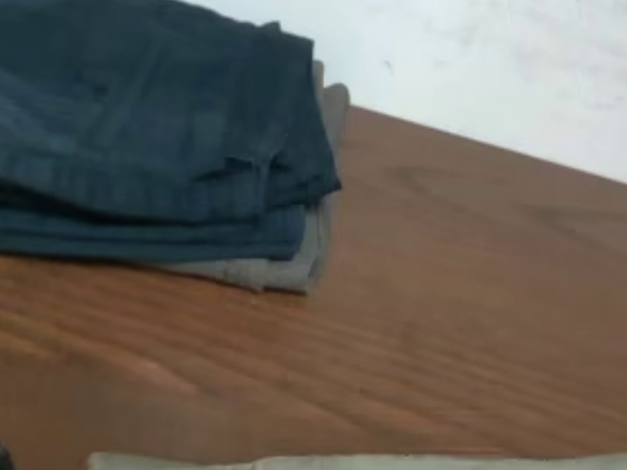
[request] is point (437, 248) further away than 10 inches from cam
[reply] Yep
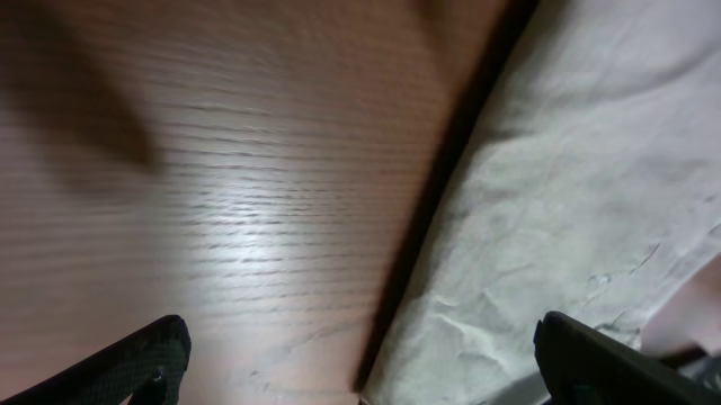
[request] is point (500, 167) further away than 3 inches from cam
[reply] Yep
